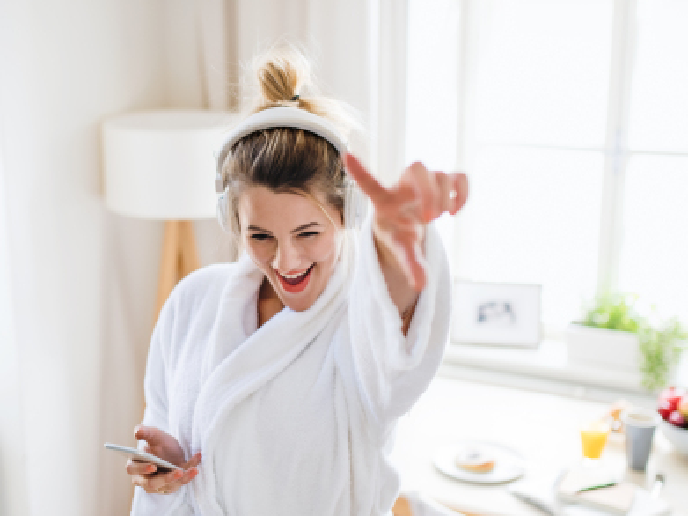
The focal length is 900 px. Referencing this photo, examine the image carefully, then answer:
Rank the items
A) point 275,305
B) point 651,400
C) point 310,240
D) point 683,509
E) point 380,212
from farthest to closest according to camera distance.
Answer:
1. point 651,400
2. point 683,509
3. point 275,305
4. point 310,240
5. point 380,212

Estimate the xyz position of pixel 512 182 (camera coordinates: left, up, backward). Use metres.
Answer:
(-0.54, 0.24, -2.92)

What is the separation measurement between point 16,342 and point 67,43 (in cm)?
78

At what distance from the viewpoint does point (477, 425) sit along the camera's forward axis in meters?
2.46

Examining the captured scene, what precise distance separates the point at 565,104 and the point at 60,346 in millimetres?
1653

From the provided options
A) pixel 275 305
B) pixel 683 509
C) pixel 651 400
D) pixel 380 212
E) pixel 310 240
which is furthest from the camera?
pixel 651 400

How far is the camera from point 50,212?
2.31 metres

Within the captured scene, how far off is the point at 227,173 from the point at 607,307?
70.0 inches

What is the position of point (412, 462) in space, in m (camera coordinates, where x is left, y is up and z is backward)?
(-0.17, -0.50, -2.25)

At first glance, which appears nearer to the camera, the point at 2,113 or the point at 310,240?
the point at 310,240

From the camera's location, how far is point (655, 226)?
279 centimetres

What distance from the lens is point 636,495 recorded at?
207 centimetres

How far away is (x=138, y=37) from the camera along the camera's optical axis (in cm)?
261

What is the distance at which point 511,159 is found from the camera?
291 centimetres

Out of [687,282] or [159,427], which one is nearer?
[159,427]

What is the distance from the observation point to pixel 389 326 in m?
0.92

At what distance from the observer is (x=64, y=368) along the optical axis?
2.43 m

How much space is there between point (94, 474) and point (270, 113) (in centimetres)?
174

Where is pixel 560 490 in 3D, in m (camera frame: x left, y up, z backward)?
(-0.49, -0.53, -2.08)

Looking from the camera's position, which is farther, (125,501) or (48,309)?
(125,501)

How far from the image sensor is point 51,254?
2.34 metres

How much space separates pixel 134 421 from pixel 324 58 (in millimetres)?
1255

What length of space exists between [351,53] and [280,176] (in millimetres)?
1417
